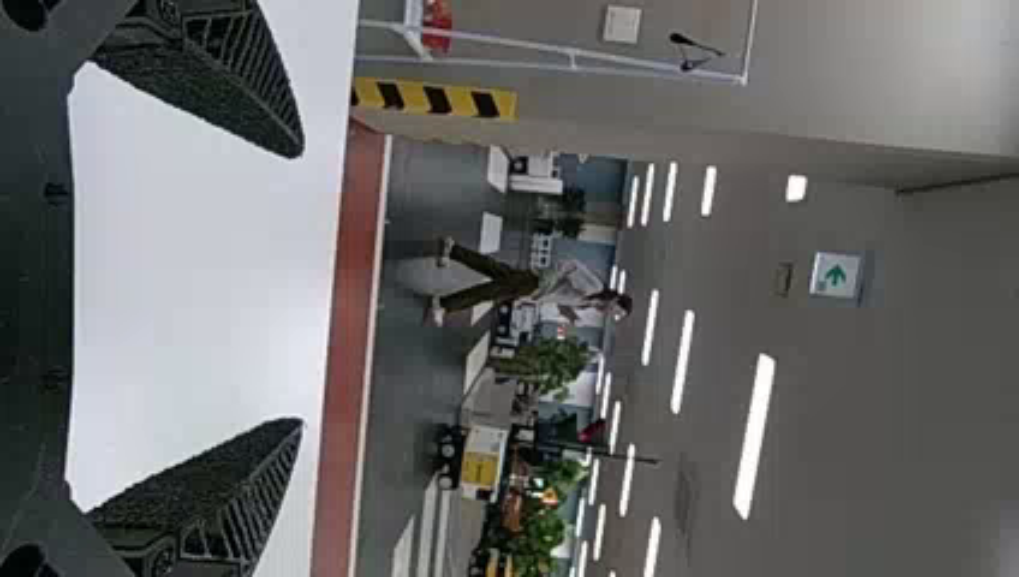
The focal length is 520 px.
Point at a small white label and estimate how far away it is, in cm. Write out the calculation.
Location: (837, 268)
Opposite edges: (814, 272), (859, 278)
Span in pixels = sqrt((859 - 814)**2 + (278 - 272)**2) = 45 px
True span ~ 22.8 cm
Depth = focal length * true span / span in pixels = 520 * 22.8 / 45 = 263.5 cm
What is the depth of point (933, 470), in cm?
217.4
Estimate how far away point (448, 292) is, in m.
5.211
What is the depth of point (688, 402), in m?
5.942
